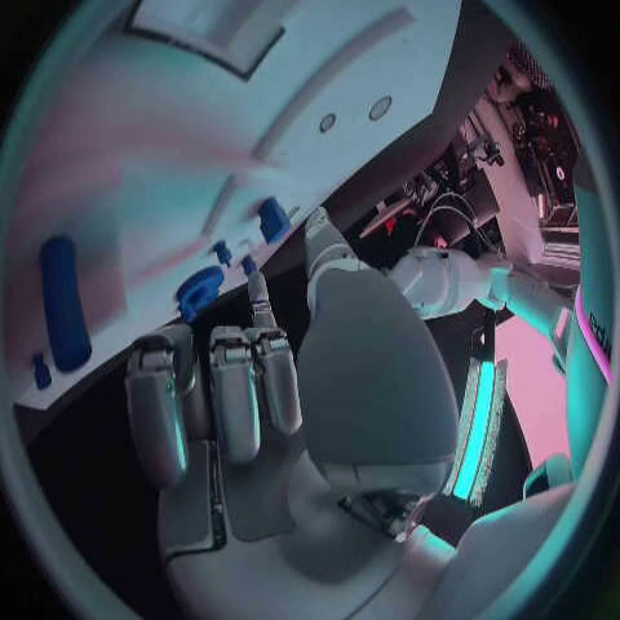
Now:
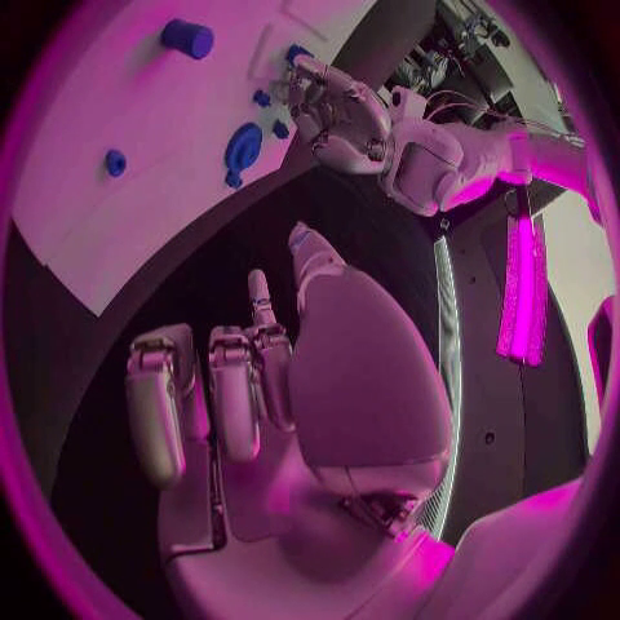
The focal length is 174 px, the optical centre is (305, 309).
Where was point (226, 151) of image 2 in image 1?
[177, 294]
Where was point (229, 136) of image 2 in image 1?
[180, 281]
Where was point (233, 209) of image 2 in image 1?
hidden
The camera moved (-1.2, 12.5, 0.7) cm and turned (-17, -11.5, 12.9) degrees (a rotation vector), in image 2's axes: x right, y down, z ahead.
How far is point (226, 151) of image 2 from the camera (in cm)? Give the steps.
In image 1: (177, 294)
Lens distortion: too large to triangulate
Depth by eye ≈ 17.5 cm
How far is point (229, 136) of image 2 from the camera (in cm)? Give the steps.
In image 1: (180, 281)
Lens distortion: too large to triangulate
Depth by eye ≈ 15.9 cm
